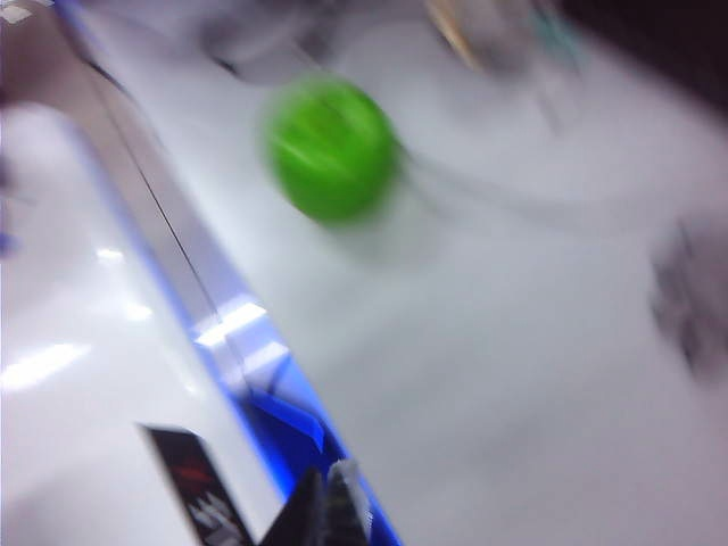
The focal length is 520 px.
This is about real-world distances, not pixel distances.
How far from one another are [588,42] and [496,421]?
279 mm

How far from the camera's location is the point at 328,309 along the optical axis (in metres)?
0.325

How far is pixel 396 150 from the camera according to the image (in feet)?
1.012

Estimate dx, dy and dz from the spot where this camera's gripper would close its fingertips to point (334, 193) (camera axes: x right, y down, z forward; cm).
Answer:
(-1.1, -8.1, 19.9)

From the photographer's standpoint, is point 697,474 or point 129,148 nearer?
point 697,474

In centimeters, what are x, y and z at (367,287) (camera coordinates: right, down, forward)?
(-0.2, 1.0, 32.9)

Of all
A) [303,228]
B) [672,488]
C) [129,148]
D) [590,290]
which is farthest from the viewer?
[129,148]

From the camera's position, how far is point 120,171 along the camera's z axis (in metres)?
0.371

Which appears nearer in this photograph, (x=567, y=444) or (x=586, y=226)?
(x=567, y=444)

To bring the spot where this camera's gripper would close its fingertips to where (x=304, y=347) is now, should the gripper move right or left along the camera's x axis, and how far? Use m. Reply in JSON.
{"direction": "left", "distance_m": 0.032}

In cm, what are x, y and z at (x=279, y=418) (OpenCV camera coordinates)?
(-5.4, 8.7, 30.5)

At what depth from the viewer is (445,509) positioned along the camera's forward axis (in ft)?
0.924

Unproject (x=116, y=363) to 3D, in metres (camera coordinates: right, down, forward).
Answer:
(-0.155, 0.056, 0.317)

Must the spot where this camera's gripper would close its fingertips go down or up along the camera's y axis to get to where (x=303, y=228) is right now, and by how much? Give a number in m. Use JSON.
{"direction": "up", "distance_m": 0.066}

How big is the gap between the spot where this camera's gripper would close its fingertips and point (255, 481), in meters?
0.215

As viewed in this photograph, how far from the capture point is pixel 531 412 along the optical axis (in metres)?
0.296

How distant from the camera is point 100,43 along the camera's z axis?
1.345 ft

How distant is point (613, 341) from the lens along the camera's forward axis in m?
0.307

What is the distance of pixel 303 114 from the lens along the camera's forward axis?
0.951 feet

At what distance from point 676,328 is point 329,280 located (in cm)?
21.0

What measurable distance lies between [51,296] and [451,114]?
0.965ft

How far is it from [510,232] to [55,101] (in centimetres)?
35.5

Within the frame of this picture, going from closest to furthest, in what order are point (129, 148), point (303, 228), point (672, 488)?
point (672, 488) < point (303, 228) < point (129, 148)

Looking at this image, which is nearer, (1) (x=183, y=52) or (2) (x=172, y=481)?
(2) (x=172, y=481)

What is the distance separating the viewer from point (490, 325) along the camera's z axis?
315 millimetres

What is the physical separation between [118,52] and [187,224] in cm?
16.3

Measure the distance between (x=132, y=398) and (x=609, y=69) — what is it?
15.15 inches
